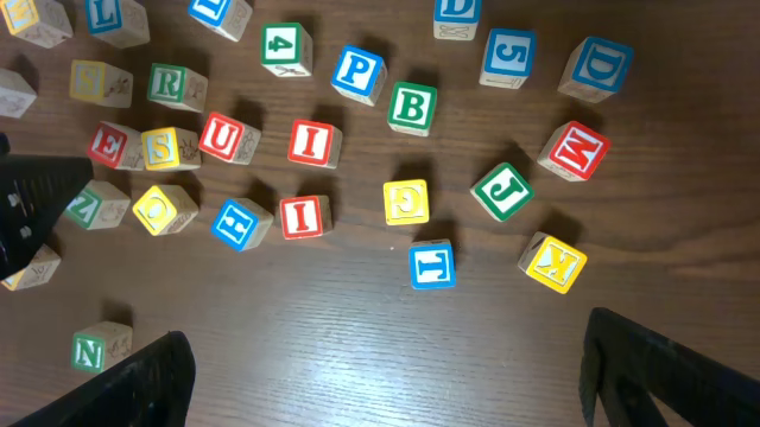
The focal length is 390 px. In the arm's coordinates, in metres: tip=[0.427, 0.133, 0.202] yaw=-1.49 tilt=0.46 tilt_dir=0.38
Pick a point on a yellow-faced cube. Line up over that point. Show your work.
Yellow-faced cube: at (405, 193)
Where the gripper would land: (414, 263)
Error right in the image ≈ -0.006 m
Error up in the image ≈ 0.049 m
Image right, in the arm's axes = (cos(yaw), sin(yaw)) = (cos(-1.49), sin(-1.49)) = (0.081, -0.997)
Image up, in the arm's axes = (-sin(yaw), cos(yaw)) = (0.997, 0.081)
Move = error right × image right + error up × image up = -0.006 × (0.081, -0.997) + 0.049 × (0.997, 0.081) = (0.048, 0.010) m
Goal = tip + move = (0.427, 0.133) + (0.048, 0.010) = (0.475, 0.143) m
Distance to move = √(0.048² + 0.010²) = 0.049 m
Lined up to begin with (within 0.02 m)? 0.049 ≥ 0.02, so no
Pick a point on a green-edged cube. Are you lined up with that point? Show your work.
Green-edged cube: at (502, 191)
Where the gripper would land: (414, 263)
Error right in the image ≈ 0.059 m
Error up in the image ≈ 0.050 m
Image right, in the arm's axes = (cos(yaw), sin(yaw)) = (cos(-1.49), sin(-1.49)) = (0.081, -0.997)
Image up, in the arm's axes = (-sin(yaw), cos(yaw)) = (0.997, 0.081)
Move = error right × image right + error up × image up = 0.059 × (0.081, -0.997) + 0.050 × (0.997, 0.081) = (0.055, -0.055) m
Goal = tip + move = (0.427, 0.133) + (0.055, -0.055) = (0.482, 0.078) m
Distance to move = √(0.055² + (-0.055)²) = 0.078 m
Lined up (within 0.02 m)? 0.078 ≥ 0.02, so no
